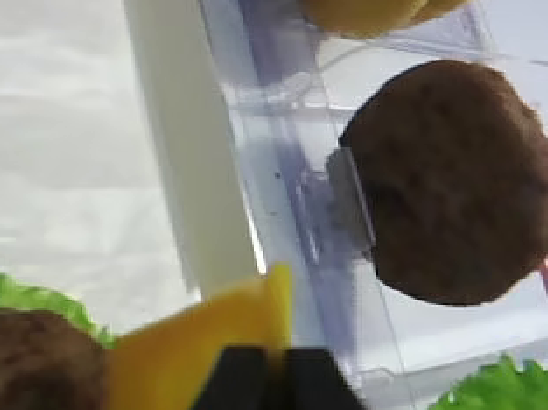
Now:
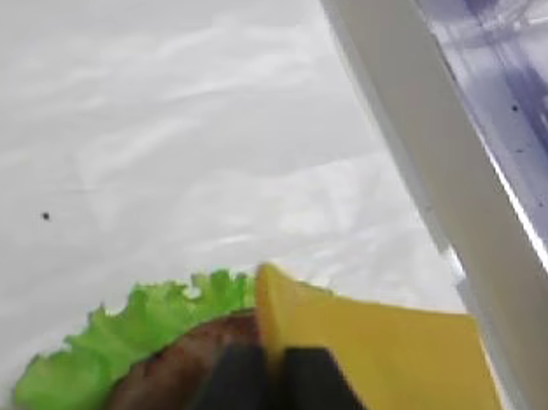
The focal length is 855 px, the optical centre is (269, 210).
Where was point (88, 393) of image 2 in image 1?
out of view
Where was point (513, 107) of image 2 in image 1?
[276, 175]
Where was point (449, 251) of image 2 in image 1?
[195, 288]
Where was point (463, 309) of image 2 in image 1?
hidden
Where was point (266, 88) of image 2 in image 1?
[61, 106]
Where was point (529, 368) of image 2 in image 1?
hidden
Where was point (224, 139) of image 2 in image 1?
[10, 144]
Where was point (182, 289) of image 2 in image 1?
out of view
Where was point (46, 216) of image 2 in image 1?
out of view
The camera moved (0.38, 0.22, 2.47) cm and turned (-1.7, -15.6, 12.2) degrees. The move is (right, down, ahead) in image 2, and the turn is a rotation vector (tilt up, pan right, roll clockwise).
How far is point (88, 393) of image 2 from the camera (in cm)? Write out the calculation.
Same point in image 1: out of view, so can't triangulate
Estimated depth ~ 17.8 cm
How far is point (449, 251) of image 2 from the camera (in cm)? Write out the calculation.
Same point in image 1: (195, 288)
Lens distortion: small
Corrected for the turn = (195, 288) rotated by (1.7, 15.6, -12.2) degrees = (444, 253)
Parallax in x = 444 - 449 = -5 px, too small to triangulate
Estimated depth ~ 25.8 cm
